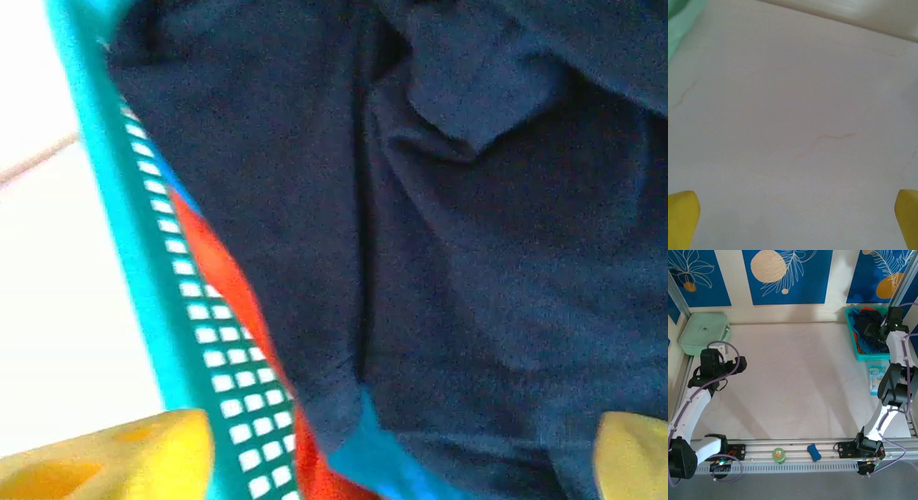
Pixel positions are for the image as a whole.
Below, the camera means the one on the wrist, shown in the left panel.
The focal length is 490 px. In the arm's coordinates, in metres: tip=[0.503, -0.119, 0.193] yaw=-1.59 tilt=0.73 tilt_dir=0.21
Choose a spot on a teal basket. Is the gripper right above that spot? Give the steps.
Teal basket: at (188, 333)
Where the gripper would land: (440, 414)
Offset right in the image ≈ -0.102 m
Offset up in the image ≈ 0.026 m
Image right, in the arm's axes = (cos(yaw), sin(yaw)) = (cos(-1.59), sin(-1.59)) = (-0.019, -1.000)
Image up, in the arm's axes = (-sin(yaw), cos(yaw)) = (1.000, -0.019)
Move = offset right · image right + offset up · image up = -0.102 · (-0.019, -1.000) + 0.026 · (1.000, -0.019) = (0.028, 0.102) m
Goal = tip + move = (0.503, -0.119) + (0.028, 0.102) = (0.531, -0.017) m
Length of the move = √(0.028² + 0.102²) = 0.106 m
Lined up (within 0.02 m)? 0.106 ≥ 0.02, so no
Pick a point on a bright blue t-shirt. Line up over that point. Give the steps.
Bright blue t-shirt: at (388, 465)
Where the gripper would land: (440, 414)
Offset right in the image ≈ -0.025 m
Offset up in the image ≈ -0.021 m
Image right, in the arm's axes = (cos(yaw), sin(yaw)) = (cos(-1.59), sin(-1.59)) = (-0.019, -1.000)
Image up, in the arm's axes = (-sin(yaw), cos(yaw)) = (1.000, -0.019)
Move = offset right · image right + offset up · image up = -0.025 · (-0.019, -1.000) + (-0.021) · (1.000, -0.019) = (-0.021, 0.025) m
Goal = tip + move = (0.503, -0.119) + (-0.021, 0.025) = (0.482, -0.094) m
Length of the move = √((-0.021)² + 0.025²) = 0.033 m
Lined up already (within 0.02 m)? 0.033 ≥ 0.02, so no
